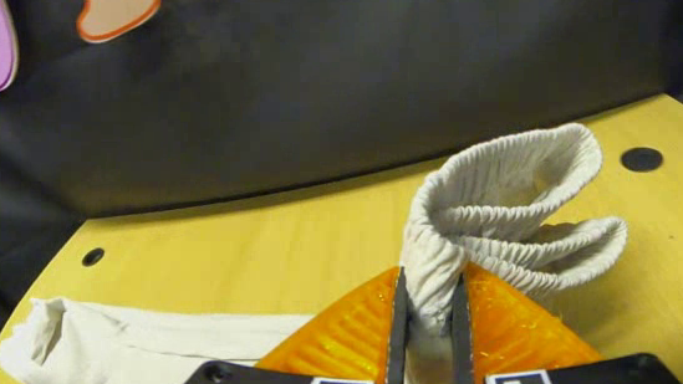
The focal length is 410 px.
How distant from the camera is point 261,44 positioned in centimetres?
34.4

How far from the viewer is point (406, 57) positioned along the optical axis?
34.1 cm

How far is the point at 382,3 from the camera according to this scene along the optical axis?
0.31 metres

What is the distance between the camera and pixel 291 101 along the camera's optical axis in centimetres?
37.7

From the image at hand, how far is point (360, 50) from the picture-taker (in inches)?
13.39

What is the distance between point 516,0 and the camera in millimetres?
299

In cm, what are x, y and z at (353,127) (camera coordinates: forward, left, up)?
(38.8, -1.2, 7.1)

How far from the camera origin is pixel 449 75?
1.142ft

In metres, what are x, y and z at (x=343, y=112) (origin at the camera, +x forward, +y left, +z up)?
(0.380, -0.002, 0.086)

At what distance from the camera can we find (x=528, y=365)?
7.6 cm

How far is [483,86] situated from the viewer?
1.156ft

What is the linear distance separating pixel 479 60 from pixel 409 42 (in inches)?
2.76

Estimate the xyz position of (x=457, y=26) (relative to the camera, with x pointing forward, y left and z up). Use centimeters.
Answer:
(31.9, -10.2, 16.7)
